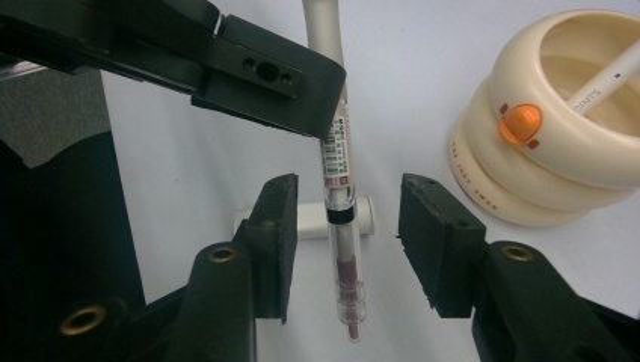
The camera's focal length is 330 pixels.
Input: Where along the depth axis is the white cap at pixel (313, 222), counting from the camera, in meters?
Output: 0.205
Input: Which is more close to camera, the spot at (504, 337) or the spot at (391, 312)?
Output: spot at (504, 337)
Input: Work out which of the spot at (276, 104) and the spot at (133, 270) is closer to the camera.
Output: spot at (276, 104)
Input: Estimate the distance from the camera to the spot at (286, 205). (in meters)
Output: 0.087
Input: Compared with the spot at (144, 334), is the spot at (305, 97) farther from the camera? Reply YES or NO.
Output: YES
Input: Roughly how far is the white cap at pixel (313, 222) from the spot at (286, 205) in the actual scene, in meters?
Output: 0.119
